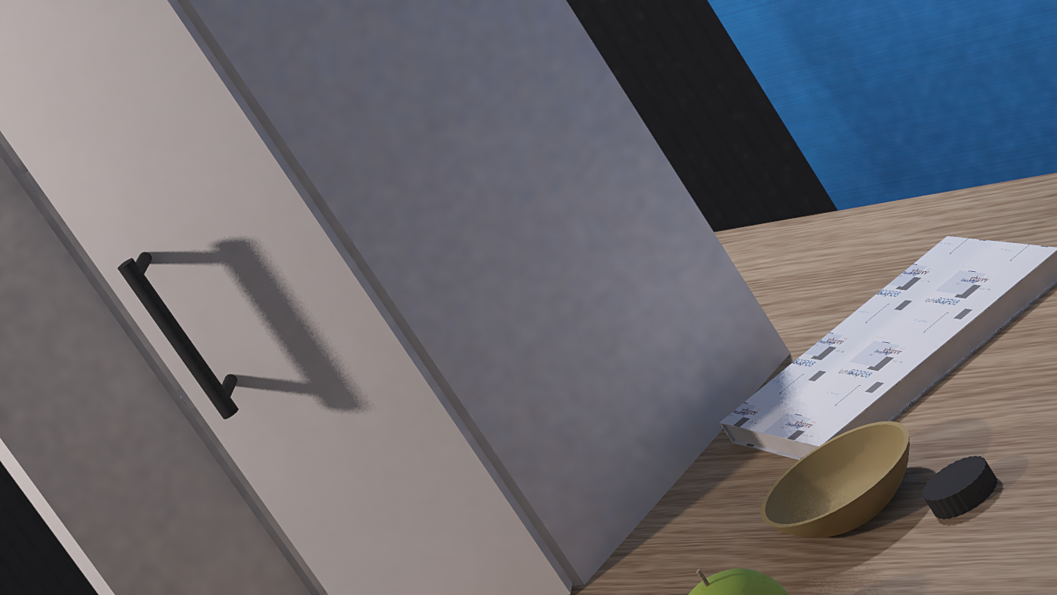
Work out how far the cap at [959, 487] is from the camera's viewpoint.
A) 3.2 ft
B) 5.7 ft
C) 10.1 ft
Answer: B
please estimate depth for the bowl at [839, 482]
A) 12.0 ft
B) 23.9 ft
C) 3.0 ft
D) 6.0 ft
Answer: D
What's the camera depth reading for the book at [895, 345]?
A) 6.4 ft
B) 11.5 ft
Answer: A
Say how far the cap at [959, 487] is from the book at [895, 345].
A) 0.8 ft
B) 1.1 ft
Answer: A
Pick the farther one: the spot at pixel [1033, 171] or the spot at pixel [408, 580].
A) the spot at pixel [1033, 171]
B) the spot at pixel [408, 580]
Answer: A
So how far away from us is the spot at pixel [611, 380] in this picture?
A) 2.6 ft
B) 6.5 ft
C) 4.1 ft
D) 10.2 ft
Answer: B
